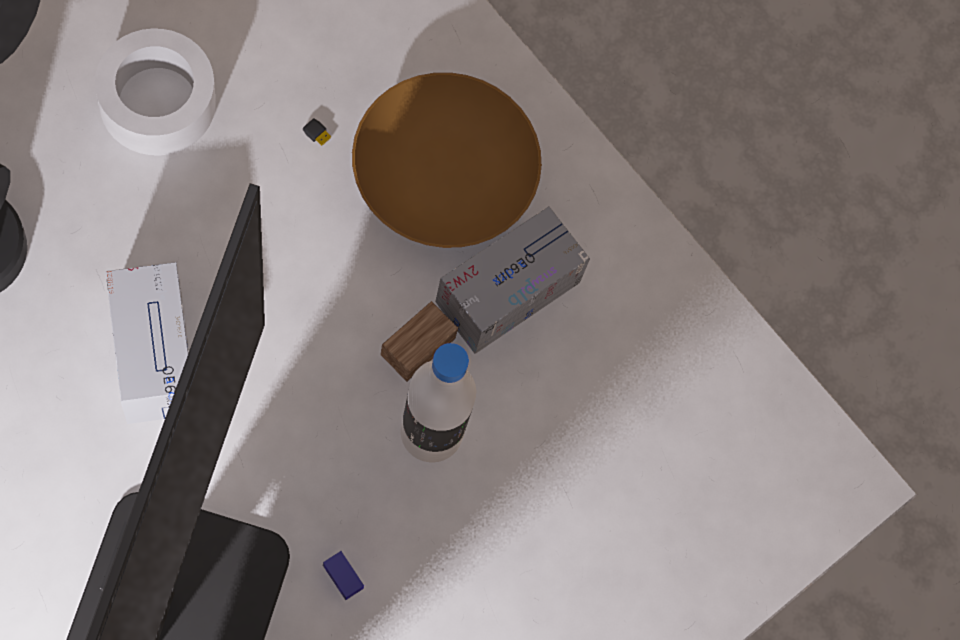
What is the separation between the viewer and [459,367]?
5.300ft

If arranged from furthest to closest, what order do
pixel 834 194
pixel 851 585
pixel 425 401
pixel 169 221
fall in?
1. pixel 834 194
2. pixel 851 585
3. pixel 169 221
4. pixel 425 401

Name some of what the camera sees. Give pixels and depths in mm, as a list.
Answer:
- bowl (446, 160): 1921 mm

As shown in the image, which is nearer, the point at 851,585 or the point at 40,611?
the point at 40,611

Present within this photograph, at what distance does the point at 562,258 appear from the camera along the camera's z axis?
1828 mm

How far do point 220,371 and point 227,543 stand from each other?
1.003 ft

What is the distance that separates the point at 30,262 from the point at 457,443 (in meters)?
0.450

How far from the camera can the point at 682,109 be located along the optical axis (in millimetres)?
2917

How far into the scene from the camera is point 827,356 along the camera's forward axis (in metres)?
2.812

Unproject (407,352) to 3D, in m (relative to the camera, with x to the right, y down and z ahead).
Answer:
(-0.069, 0.031, 1.820)

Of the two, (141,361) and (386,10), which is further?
(386,10)

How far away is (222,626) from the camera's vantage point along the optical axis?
5.734 feet

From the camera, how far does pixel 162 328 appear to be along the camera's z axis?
1763 millimetres

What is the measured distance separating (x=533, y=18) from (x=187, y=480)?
1572 millimetres

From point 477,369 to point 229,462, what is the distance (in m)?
0.254

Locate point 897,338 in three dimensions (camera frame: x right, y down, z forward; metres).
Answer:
(0.616, 0.027, 2.831)

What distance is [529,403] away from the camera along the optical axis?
1853 millimetres

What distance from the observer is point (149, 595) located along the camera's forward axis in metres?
1.502
